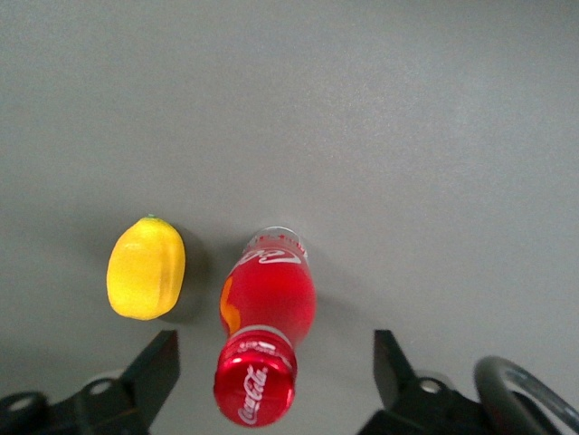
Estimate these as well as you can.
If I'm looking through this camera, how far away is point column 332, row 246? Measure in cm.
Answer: Around 29 cm.
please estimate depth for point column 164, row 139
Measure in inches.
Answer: Around 11 in.
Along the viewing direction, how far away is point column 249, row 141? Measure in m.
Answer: Around 0.28 m.
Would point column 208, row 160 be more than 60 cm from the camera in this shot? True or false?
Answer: False.
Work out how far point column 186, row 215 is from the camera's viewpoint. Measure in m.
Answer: Around 0.28 m.
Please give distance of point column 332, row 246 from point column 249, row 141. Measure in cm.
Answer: Around 11 cm.
